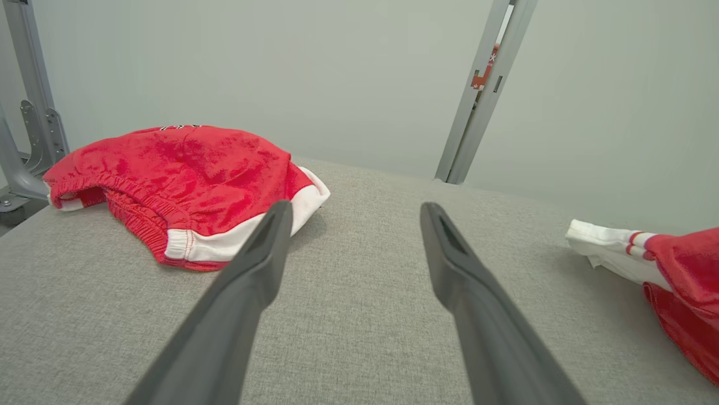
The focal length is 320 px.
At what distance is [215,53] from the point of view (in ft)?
2.156

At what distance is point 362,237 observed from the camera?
0.310 metres

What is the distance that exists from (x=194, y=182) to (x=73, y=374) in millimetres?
191

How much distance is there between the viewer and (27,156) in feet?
2.449

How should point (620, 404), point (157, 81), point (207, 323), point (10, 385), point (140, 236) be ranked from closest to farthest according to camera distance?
point (207, 323)
point (10, 385)
point (620, 404)
point (140, 236)
point (157, 81)

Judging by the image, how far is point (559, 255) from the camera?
13.81 inches

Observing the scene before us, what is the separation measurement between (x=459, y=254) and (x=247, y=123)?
0.736 m

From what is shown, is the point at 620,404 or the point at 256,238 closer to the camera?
the point at 256,238

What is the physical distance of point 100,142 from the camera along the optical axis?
0.318 m

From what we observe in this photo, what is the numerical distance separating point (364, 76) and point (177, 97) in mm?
430

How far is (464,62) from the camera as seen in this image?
26.01 inches

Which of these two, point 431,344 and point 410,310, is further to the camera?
point 410,310

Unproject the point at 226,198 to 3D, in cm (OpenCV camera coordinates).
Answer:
(-11.5, -0.3, 27.0)

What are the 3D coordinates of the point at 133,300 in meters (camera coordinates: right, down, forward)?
(-0.157, 0.069, 0.213)

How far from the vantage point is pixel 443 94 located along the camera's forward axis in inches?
27.32

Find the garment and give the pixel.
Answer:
(705, 289)

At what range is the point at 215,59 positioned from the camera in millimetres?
664

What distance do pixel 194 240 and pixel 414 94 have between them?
1.913 feet
